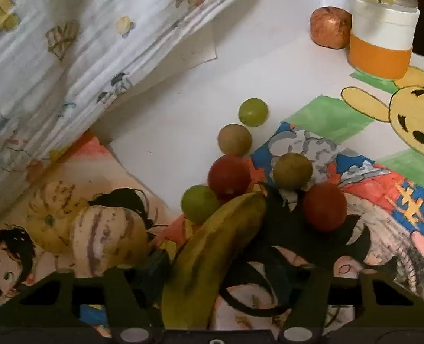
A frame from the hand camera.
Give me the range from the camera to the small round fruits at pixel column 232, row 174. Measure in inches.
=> 7.2 inches
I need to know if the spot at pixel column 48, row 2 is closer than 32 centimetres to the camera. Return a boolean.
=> true
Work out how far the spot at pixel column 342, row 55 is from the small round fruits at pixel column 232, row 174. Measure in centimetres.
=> 25.9 centimetres
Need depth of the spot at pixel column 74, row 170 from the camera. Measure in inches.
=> 9.3 inches
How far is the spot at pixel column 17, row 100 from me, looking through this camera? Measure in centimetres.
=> 16.6 centimetres
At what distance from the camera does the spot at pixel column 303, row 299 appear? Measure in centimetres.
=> 6.9 centimetres
